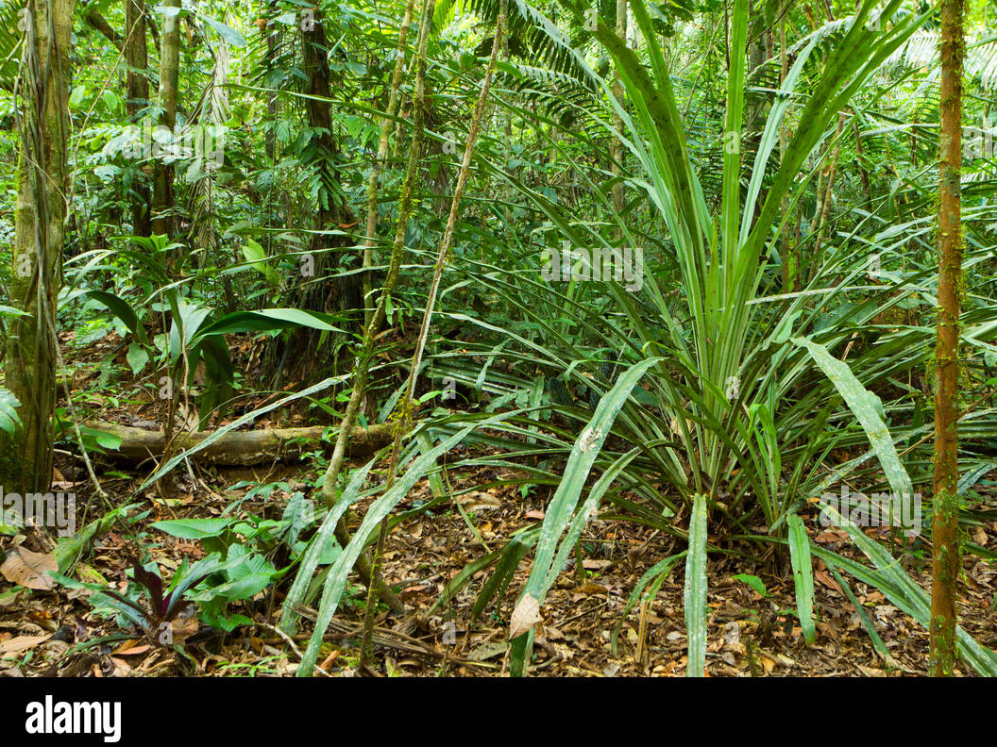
For the fallen log @ x=239, y=442, the width is 0.6 ft.
A straight line from the fallen log @ x=239, y=442 to the long strap-shaped leaf @ x=567, y=507 would be 8.6 ft long.
The long strap-shaped leaf @ x=567, y=507 and the fallen log @ x=239, y=442 differ in depth, and the closer of them is the long strap-shaped leaf.
